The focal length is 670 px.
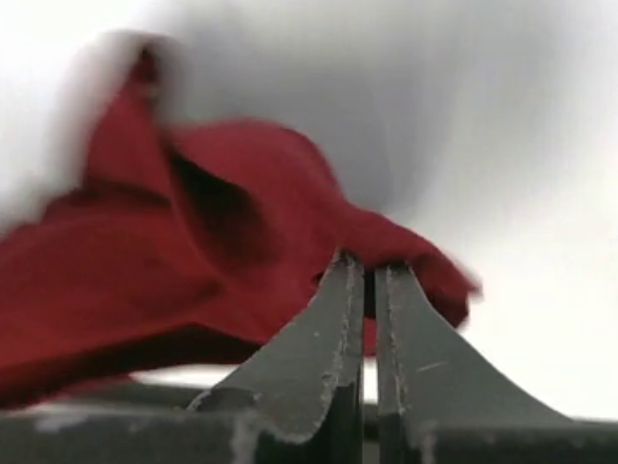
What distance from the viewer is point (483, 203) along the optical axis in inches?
17.56

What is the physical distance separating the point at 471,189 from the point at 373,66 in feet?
0.374

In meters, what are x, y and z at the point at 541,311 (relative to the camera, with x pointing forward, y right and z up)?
(0.433, 0.156, -0.053)

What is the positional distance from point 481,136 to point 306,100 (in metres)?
0.140

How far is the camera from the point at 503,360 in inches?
17.75

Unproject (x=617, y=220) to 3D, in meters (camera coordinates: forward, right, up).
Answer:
(0.402, 0.193, 0.008)

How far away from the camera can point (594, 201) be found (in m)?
0.407

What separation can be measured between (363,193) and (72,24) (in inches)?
12.84

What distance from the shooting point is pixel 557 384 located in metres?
0.433

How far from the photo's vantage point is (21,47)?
0.664 m

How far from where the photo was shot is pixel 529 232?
16.97 inches

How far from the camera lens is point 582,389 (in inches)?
16.71

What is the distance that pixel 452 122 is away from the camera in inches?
17.78

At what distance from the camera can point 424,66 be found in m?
0.458

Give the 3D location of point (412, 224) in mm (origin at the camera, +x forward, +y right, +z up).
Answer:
(475, 75, 6)
